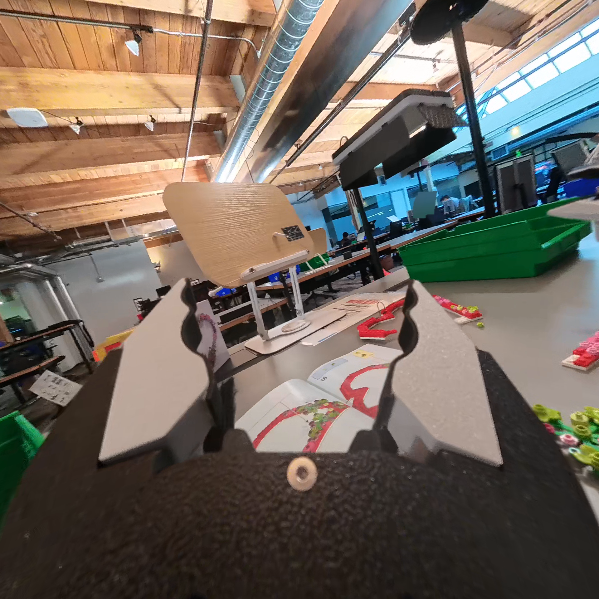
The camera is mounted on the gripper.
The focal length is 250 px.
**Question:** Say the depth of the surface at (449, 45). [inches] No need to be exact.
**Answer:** Its depth is about 166 in.

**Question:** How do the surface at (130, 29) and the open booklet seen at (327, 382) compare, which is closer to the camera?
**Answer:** The open booklet seen at (327, 382) is nearer the lens.

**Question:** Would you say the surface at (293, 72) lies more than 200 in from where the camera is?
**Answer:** No.

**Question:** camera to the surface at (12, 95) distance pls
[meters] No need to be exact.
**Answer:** Roughly 2.36 m from the viewpoint.

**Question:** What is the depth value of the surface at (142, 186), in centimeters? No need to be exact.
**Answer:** About 495 cm.

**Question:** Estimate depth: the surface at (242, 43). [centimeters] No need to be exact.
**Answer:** Depth: 292 cm.

